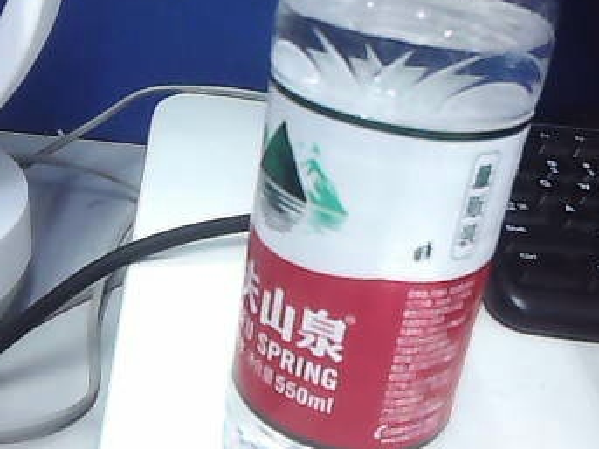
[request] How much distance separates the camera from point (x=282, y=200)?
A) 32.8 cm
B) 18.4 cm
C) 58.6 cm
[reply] B) 18.4 cm
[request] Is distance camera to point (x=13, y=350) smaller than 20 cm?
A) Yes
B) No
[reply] B) No
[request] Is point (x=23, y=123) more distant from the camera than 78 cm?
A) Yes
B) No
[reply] B) No
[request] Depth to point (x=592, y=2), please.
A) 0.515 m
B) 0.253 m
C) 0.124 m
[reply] A) 0.515 m
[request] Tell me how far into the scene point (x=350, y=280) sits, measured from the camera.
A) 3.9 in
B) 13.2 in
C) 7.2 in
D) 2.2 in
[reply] C) 7.2 in
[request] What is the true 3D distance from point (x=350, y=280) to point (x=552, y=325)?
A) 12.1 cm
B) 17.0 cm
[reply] B) 17.0 cm
